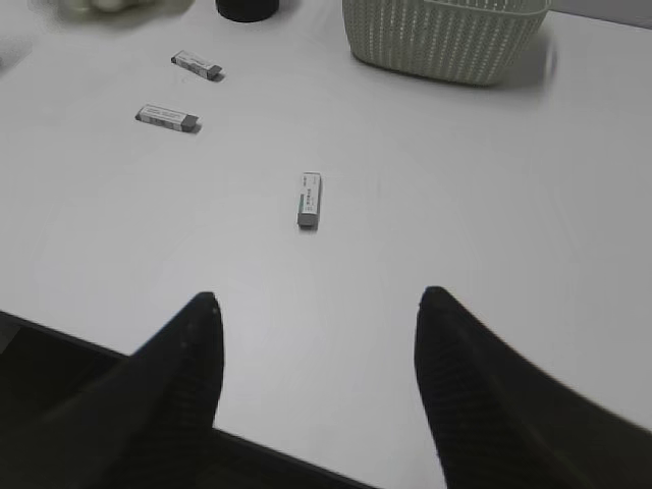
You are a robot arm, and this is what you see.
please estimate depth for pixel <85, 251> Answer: That's 15.4 inches.
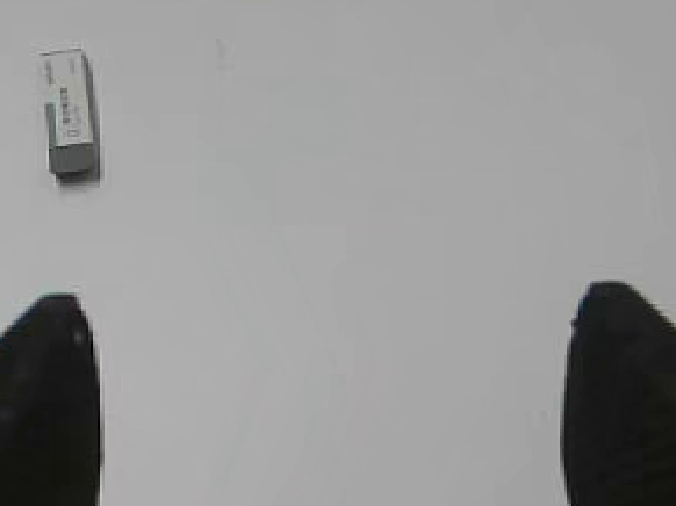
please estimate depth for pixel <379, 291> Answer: That's 15.1 inches.
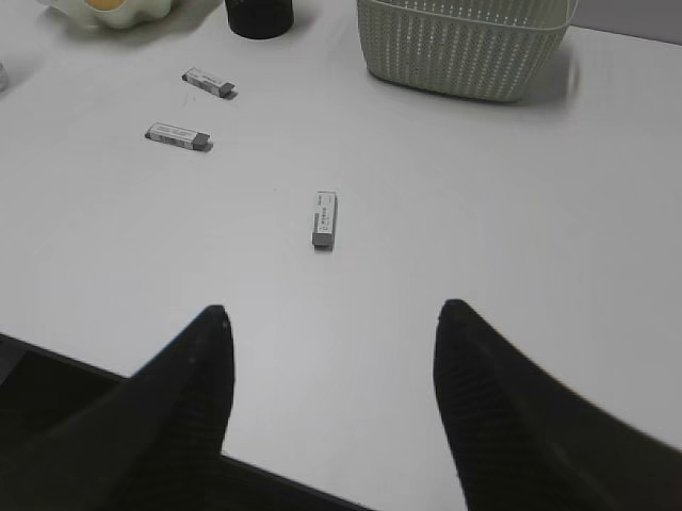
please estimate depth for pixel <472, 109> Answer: That's 20.4 inches.
